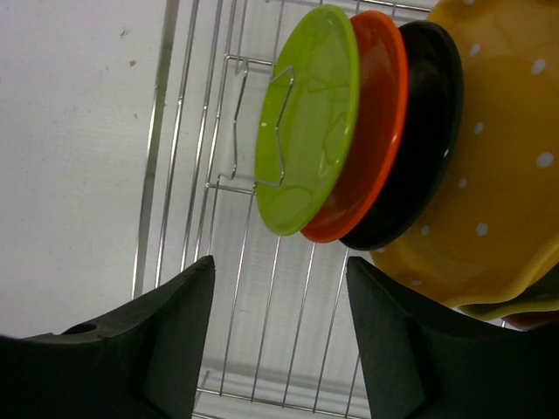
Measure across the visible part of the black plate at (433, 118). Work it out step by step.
True span ≈ 12.1 cm
Edges: (383, 245), (443, 29)
Apparent span = √((443 − 383)² + (245 − 29)²) = 224 px
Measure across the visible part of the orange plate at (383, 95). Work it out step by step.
True span ≈ 12.1 cm
Edges: (339, 237), (390, 19)
Apparent span = √((390 − 339)² + (237 − 19)²) = 224 px
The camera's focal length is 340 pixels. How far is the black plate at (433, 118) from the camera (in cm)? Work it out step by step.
Distance = focal length × true span ÷ apparent span = 340 × 12.1 ÷ 224 = 18.4 cm
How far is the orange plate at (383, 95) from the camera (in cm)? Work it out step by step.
Distance = focal length × true span ÷ apparent span = 340 × 12.1 ÷ 224 = 18.4 cm
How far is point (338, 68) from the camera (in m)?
0.181
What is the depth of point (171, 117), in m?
0.314
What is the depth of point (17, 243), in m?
0.334
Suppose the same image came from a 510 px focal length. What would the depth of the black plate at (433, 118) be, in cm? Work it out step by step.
Distance = focal length × true span ÷ apparent span = 510 × 12.1 ÷ 224 = 27.5 cm
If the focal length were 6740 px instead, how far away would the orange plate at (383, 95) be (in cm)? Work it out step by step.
Distance = focal length × true span ÷ apparent span = 6740 × 12.1 ÷ 224 = 364.1 cm
